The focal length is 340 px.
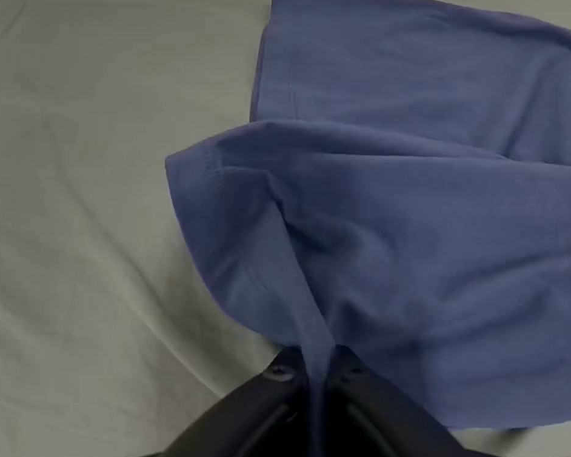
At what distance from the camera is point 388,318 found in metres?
0.121

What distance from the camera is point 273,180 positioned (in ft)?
0.469

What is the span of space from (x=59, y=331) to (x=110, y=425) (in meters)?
0.048

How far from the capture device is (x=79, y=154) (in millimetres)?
177

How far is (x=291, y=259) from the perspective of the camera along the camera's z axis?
130mm

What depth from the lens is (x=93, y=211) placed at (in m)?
0.158

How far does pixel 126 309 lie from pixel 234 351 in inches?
1.97

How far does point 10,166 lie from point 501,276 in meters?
0.281

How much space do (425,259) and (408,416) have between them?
0.073 metres

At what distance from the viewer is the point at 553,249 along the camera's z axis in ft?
0.408

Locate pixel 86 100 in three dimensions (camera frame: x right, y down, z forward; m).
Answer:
(-0.137, -0.084, 0.200)

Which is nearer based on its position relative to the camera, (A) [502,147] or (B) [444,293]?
(B) [444,293]

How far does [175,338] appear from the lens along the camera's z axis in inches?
5.07

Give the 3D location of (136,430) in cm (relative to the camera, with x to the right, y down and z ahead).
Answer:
(-5.8, 7.8, 11.2)

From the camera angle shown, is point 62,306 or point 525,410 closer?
point 525,410

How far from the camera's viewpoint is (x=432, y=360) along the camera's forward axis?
11.6cm

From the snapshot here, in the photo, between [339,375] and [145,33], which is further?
[145,33]

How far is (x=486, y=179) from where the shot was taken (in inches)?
5.16

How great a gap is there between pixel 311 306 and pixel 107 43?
0.265 metres

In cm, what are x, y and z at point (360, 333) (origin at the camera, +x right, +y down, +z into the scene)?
(2.7, 3.9, 12.1)

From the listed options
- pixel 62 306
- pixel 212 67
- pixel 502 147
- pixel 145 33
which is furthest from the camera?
pixel 145 33

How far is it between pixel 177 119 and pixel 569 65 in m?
0.303

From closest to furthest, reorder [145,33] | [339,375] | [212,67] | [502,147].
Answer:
[339,375] → [502,147] → [212,67] → [145,33]
